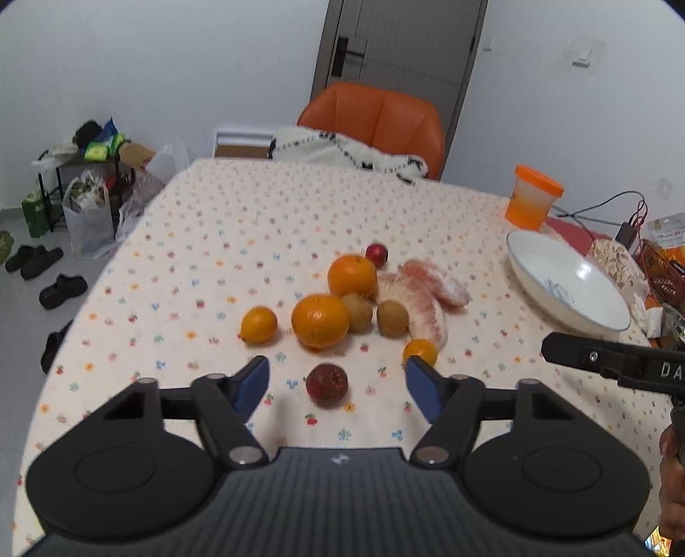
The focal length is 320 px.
The spot at (184, 320) or the spot at (369, 50): which one is nearer the camera?
=> spot at (184, 320)
the depth at the spot at (376, 212)? Report lengths in centimetres. No need to be exact.
=> 42
Less than 40 cm from the camera: is that where the spot at (375, 391) is?
=> yes
Which is closest to the camera between the spot at (172, 47) and the spot at (120, 171)?
=> spot at (172, 47)
Report the depth value at the spot at (575, 195). Report lengths in centimetres. No need to be exact.
=> 92
